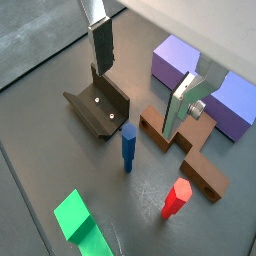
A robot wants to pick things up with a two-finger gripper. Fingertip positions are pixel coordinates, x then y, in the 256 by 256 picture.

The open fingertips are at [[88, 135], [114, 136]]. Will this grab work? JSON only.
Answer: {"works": false, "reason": "misses"}

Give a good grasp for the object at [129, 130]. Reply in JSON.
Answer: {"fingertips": [[115, 144], [142, 145]]}

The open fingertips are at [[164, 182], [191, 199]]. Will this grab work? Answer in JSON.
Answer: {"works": true}

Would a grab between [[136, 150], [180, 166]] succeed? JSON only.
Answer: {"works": false, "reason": "misses"}

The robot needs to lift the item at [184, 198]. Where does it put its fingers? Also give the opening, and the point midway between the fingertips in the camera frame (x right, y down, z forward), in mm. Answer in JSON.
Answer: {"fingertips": [[164, 183], [188, 215]], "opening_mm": 43, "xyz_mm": [69, 72, 211]}

